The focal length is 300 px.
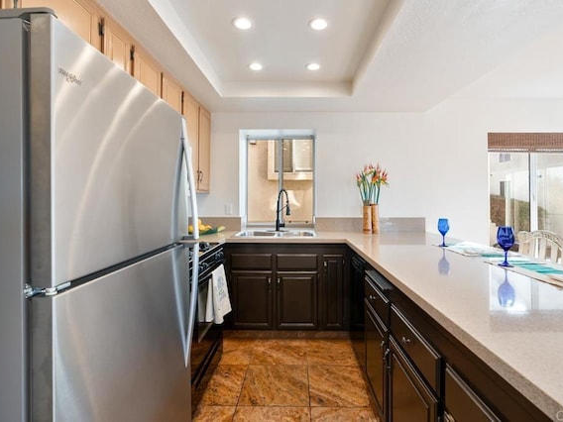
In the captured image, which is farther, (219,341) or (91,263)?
(219,341)

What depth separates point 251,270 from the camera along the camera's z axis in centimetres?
271

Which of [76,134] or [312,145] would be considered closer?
[76,134]

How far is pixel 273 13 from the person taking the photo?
5.99 feet

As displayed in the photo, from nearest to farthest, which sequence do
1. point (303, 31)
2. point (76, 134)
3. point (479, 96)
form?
point (76, 134) < point (303, 31) < point (479, 96)

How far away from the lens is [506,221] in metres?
3.41

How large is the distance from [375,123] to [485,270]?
2301 mm

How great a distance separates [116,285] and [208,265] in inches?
47.4

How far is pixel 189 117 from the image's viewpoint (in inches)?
107

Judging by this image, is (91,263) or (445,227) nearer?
(91,263)

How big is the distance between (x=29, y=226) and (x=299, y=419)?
1.69 meters

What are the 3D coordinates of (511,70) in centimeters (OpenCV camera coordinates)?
(200, -122, 256)

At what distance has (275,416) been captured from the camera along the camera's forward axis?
5.70ft

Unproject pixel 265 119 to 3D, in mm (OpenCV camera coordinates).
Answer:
(-177, -1005, 3287)

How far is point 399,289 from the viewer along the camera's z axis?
1.21 m

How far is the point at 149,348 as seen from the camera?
3.50 ft

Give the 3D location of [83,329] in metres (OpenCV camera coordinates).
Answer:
(-0.49, 0.29, 0.75)

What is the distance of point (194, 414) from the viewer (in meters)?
1.75

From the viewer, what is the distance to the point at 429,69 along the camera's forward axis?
220 cm

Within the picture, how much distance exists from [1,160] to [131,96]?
408 mm

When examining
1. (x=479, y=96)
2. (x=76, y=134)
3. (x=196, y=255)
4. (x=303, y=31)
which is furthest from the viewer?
(x=479, y=96)

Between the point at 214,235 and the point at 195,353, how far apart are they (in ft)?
4.28

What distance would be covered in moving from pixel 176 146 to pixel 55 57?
0.62 metres
